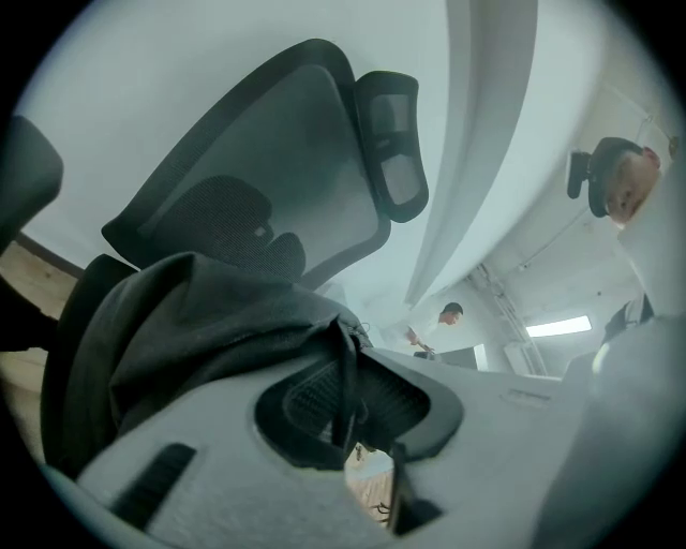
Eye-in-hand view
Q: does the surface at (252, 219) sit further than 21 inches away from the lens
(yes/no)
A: No.
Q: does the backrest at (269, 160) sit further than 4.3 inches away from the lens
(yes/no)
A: Yes.
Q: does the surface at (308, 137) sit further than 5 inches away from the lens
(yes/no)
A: Yes.
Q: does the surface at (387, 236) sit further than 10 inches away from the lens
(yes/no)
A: Yes.
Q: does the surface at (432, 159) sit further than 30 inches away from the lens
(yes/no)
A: No.
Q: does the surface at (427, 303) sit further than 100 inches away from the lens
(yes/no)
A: Yes.
